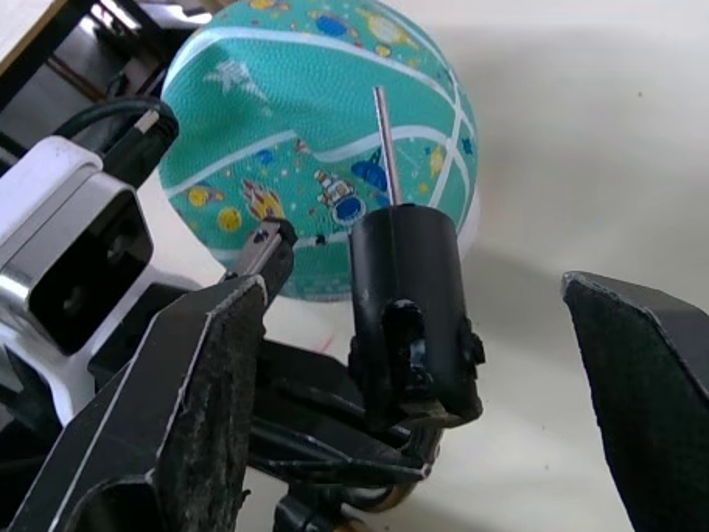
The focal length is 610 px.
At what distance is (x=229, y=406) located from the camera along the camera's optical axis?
81 mm

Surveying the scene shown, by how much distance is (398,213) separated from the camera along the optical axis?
13.6 centimetres

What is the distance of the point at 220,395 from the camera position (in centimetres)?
7.8

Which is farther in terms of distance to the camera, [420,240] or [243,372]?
[420,240]

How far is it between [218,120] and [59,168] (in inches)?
6.69

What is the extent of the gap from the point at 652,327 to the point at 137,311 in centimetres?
16.4

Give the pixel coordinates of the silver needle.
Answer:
(386,142)

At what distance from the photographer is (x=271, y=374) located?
175mm

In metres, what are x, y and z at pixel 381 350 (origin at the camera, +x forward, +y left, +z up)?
(0.126, -0.006, -0.017)

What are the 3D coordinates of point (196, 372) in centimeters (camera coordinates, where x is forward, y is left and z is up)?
(7.0, 1.8, -1.2)

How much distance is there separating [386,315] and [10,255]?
3.80 inches

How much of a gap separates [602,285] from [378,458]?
79mm

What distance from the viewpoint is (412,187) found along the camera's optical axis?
0.271 metres

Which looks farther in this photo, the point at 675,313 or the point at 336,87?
the point at 336,87

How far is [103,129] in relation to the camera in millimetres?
211

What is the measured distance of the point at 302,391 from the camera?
0.550 ft

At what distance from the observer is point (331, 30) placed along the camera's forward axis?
0.883 feet
